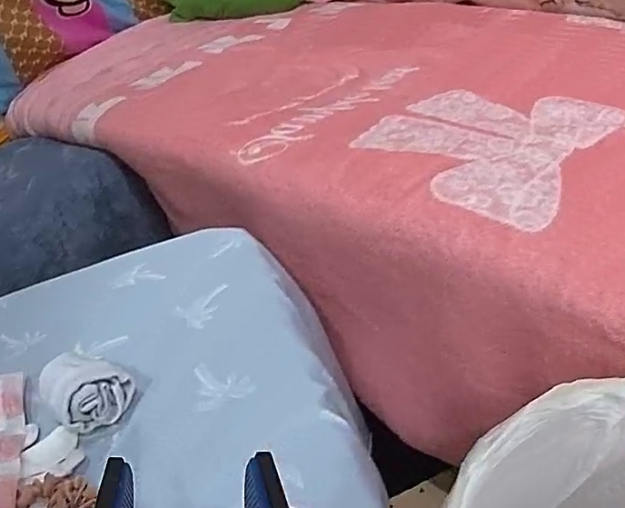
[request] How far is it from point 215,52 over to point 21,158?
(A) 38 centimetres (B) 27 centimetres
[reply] A
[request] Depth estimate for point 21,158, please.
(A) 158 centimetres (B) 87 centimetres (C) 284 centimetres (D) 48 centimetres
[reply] B
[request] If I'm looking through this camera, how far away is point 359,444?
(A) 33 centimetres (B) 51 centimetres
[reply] A
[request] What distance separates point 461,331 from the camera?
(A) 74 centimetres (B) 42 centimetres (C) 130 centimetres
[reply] B
